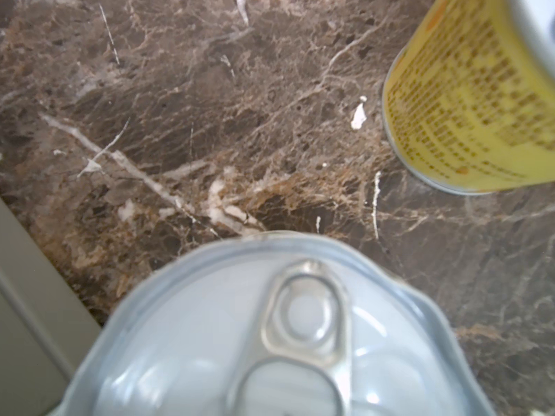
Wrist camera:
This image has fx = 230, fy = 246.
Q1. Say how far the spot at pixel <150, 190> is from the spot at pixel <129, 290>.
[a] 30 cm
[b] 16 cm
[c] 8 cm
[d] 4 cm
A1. [d] 4 cm

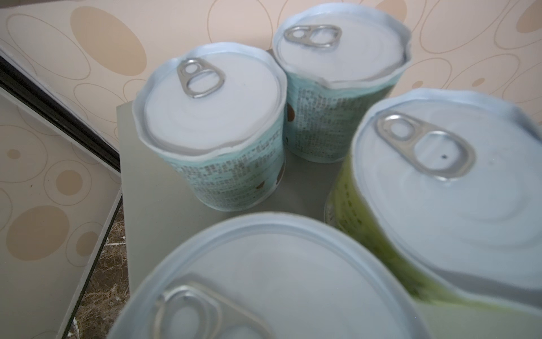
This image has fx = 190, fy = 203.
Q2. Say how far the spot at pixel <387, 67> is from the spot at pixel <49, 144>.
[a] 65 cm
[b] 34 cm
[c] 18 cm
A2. [a] 65 cm

